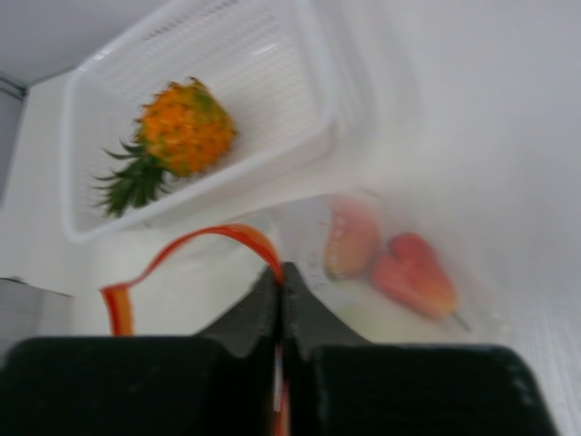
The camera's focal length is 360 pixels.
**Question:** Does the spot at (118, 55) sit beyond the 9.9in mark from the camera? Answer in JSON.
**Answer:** {"result": true}

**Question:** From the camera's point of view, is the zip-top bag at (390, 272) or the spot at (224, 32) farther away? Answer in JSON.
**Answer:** {"result": "spot at (224, 32)"}

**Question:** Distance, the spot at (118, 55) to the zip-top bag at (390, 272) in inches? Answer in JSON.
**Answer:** {"result_in": 17.5}

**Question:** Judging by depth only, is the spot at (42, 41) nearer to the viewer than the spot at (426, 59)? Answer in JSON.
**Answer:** {"result": false}

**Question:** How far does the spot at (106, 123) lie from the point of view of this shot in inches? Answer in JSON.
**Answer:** {"result_in": 19.9}

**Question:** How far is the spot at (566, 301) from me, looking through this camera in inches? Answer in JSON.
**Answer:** {"result_in": 11.3}

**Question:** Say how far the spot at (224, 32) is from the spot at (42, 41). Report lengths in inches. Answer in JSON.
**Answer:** {"result_in": 16.4}

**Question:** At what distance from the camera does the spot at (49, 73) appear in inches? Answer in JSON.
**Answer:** {"result_in": 28.6}

